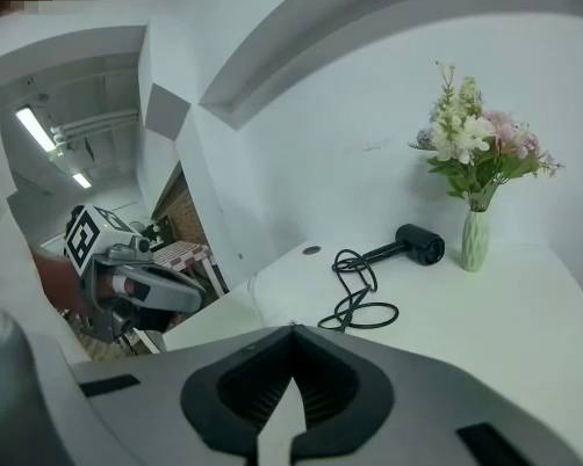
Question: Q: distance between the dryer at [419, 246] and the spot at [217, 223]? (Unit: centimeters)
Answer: about 85.1 centimetres

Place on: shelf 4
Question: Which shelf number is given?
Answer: The shelf number given is 4.

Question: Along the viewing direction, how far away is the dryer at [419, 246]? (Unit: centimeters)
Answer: about 34.3 centimetres

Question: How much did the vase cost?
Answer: Can't tell from the photo

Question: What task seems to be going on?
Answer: Handling a hair dryer

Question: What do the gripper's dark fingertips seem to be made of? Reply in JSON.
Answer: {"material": "rubber or plastic"}

